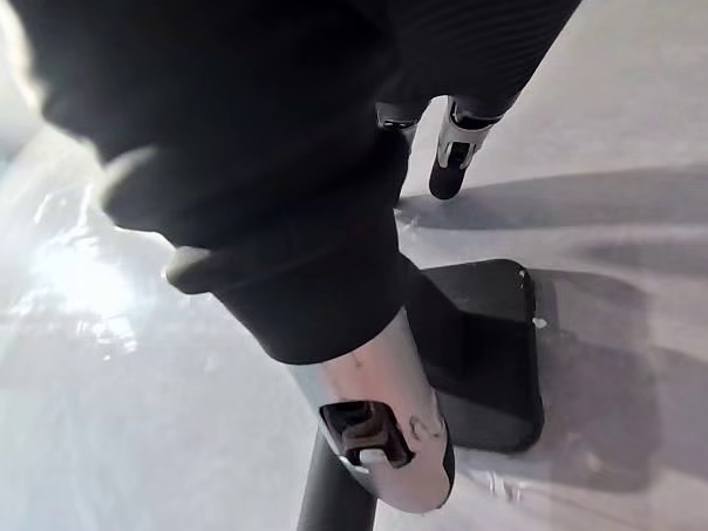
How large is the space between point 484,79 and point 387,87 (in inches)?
1.35

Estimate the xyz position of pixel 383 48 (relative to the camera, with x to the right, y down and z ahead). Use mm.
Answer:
(4, -32, 53)

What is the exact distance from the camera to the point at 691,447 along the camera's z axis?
9.7 cm

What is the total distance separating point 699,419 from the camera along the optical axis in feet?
0.327

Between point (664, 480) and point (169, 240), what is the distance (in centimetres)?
13.6

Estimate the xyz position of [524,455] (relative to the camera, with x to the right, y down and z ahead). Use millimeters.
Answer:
(55, 61, 115)

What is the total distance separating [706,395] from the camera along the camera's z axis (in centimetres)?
10.1

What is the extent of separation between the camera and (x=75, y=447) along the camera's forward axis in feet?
0.761

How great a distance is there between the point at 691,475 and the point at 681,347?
3.6 centimetres

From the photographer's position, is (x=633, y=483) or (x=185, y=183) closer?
(x=185, y=183)

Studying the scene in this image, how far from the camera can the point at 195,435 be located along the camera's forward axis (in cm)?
19.3

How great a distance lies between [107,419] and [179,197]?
26.2 cm

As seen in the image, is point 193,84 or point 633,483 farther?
point 633,483

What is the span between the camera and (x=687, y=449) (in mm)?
97

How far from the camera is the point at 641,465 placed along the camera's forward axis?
10.0 cm

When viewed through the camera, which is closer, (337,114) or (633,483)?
(337,114)

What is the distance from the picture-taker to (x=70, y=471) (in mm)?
224

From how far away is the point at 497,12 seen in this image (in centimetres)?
6.4

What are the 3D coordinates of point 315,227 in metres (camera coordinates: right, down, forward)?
(-0.006, -0.006, 0.057)

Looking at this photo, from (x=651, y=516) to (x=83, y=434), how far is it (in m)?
0.310

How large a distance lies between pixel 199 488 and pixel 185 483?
0.012m
